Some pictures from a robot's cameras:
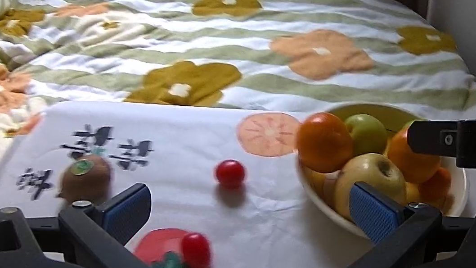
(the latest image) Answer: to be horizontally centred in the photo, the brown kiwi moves right.
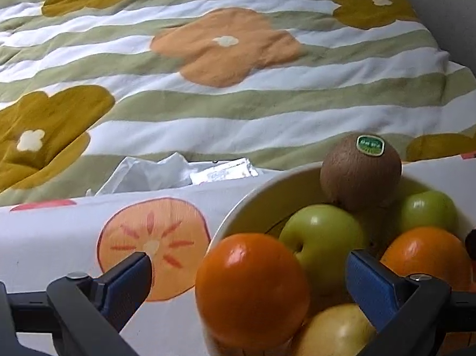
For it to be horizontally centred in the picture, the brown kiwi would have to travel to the left.
